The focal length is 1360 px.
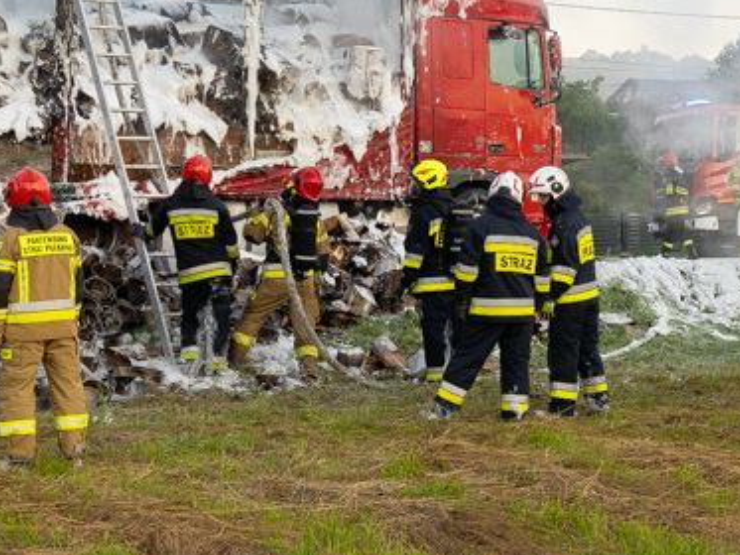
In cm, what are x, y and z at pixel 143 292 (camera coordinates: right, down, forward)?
(-189, 12, 1161)

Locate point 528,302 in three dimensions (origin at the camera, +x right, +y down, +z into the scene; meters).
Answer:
(1.05, 0.16, 8.99)

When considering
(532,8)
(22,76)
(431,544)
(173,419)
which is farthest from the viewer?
(532,8)

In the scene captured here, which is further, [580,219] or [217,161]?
[217,161]

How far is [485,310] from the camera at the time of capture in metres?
8.98

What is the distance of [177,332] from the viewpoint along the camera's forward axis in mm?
11652

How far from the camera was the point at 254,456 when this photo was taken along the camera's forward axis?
303 inches

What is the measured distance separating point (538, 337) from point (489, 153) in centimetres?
204

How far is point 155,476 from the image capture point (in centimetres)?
714

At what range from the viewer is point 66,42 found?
11332 millimetres

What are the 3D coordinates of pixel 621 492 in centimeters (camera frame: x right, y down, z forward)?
(122, 104, 657)

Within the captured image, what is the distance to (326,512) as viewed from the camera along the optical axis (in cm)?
616

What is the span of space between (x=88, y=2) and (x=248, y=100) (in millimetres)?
1656

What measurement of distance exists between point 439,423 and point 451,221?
221cm

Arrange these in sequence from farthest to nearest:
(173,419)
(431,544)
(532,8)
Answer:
(532,8) > (173,419) > (431,544)

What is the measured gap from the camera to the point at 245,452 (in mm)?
7865

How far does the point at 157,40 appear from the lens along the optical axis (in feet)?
39.3

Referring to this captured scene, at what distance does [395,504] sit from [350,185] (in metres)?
7.01

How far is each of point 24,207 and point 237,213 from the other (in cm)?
481

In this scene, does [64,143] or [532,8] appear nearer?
[64,143]

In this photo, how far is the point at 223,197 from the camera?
12.3 meters

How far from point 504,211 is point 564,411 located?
4.96 feet

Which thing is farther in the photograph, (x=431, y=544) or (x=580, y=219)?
(x=580, y=219)
